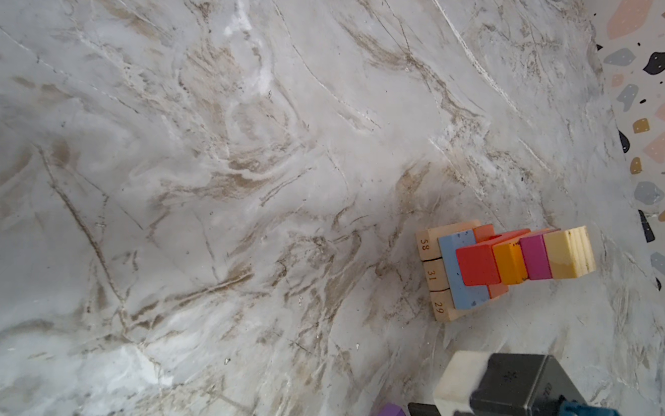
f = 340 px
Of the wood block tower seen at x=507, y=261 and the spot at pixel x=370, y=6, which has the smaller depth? the wood block tower seen at x=507, y=261
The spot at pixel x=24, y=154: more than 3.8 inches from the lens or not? yes
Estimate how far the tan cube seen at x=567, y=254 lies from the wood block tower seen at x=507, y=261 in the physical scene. 1.4 inches
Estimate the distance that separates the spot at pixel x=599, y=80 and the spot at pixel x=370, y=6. 18.8 inches
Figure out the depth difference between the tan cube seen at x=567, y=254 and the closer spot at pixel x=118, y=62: 1.6 inches
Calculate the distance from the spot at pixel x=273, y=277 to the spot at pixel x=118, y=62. 6.4 inches
